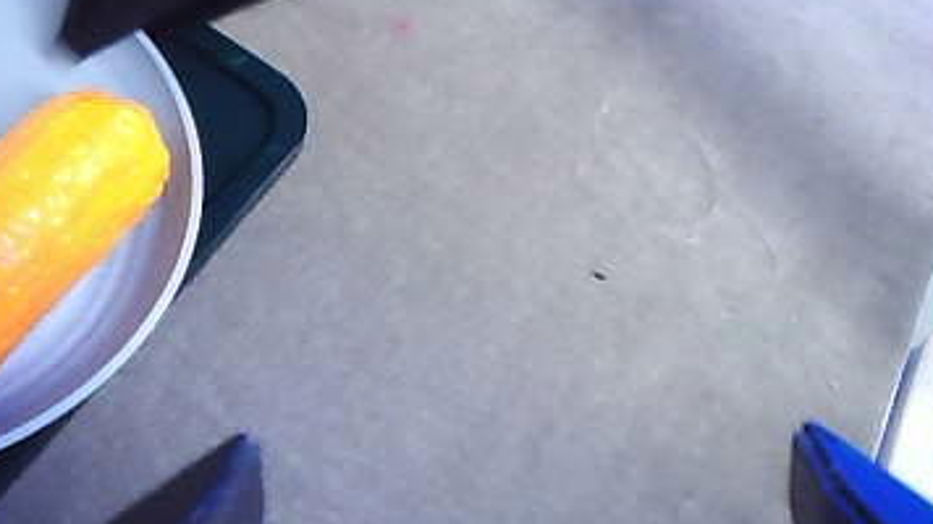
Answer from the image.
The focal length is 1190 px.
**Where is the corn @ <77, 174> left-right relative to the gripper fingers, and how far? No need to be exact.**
Left by 14 cm

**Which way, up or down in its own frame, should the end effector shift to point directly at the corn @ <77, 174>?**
Down

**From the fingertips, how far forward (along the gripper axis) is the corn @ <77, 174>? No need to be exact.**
Around 25 cm

